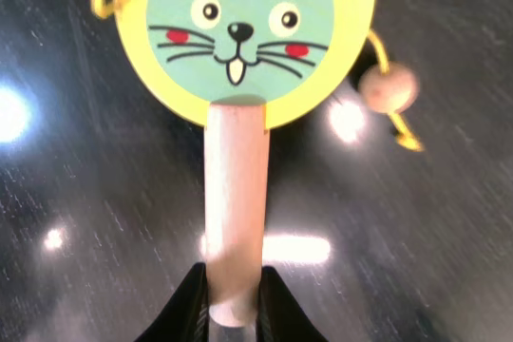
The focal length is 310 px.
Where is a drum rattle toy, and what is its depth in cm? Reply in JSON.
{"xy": [240, 61], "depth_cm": 6.6}
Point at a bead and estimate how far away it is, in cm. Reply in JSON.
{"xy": [388, 89], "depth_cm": 7.4}
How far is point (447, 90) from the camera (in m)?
0.077
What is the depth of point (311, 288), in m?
0.115
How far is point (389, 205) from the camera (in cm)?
9.5
